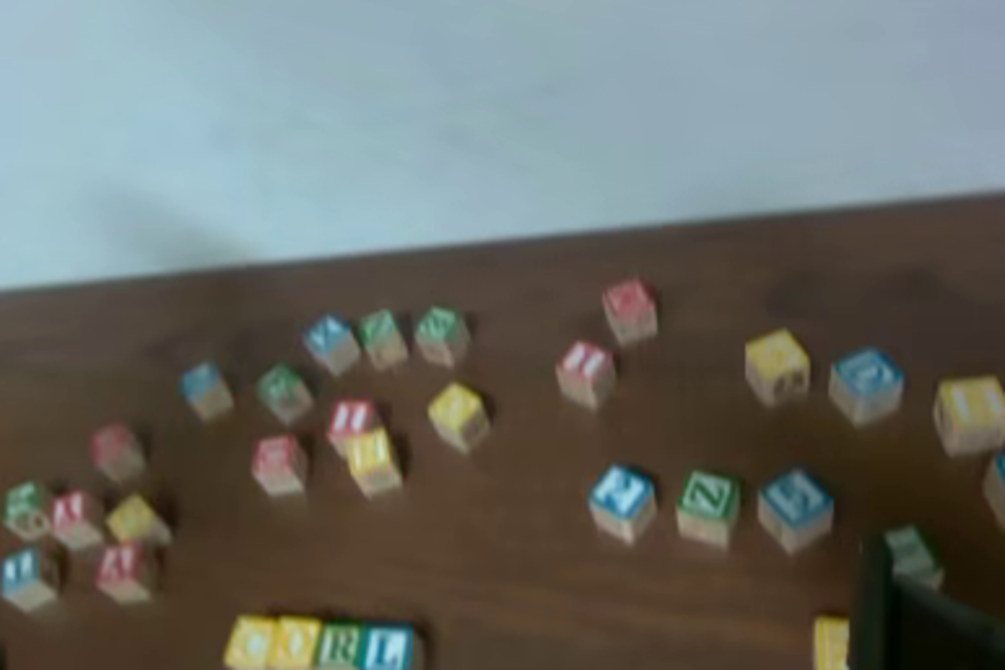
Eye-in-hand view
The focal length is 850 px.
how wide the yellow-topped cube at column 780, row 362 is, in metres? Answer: approximately 0.038 m
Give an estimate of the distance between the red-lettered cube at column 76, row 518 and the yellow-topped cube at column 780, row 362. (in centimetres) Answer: approximately 52.0 cm
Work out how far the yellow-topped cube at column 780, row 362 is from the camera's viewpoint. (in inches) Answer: approximately 21.4 in
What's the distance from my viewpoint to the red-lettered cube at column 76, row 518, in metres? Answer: approximately 0.647 m
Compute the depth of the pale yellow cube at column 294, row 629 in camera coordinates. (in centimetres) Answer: approximately 53.1 cm
